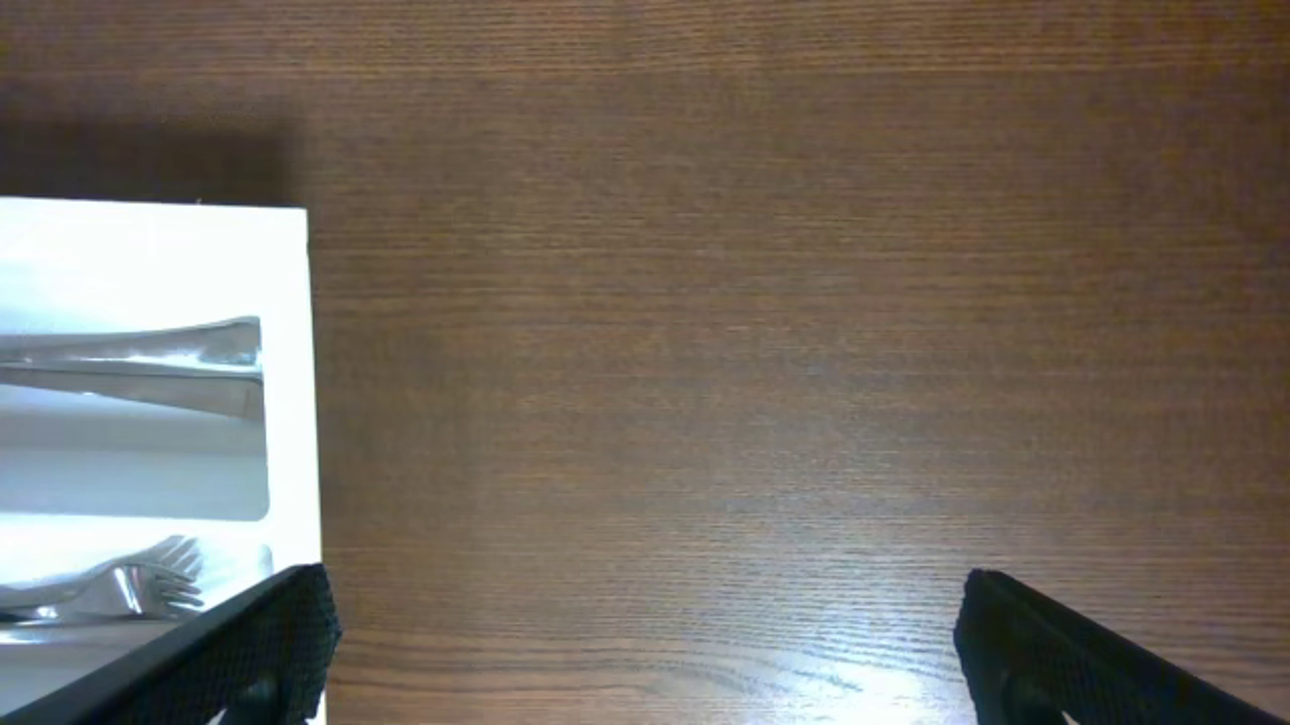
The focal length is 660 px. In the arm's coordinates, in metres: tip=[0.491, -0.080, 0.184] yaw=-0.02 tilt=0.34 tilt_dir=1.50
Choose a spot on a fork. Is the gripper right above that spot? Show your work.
Fork: pixel (136, 591)
Spot straight below the gripper: (632, 399)
Offset right in the picture ≈ -0.221 m
Offset up in the picture ≈ -0.087 m
Picture right, in the arm's axes = (cos(yaw), sin(yaw)) = (cos(-0.02), sin(-0.02)) = (1.000, -0.020)
Picture up, in the arm's axes = (-sin(yaw), cos(yaw)) = (0.020, 1.000)
Move = offset right × picture right + offset up × picture up = -0.221 × (1.000, -0.020) + (-0.087) × (0.020, 1.000) = (-0.223, -0.083) m
Goal = tip + move = (0.491, -0.080) + (-0.223, -0.083) = (0.268, -0.163) m
Distance to move = √((-0.223)² + (-0.083)²) = 0.238 m
Lined up (within 0.02 m)? 0.238 ≥ 0.02, so no
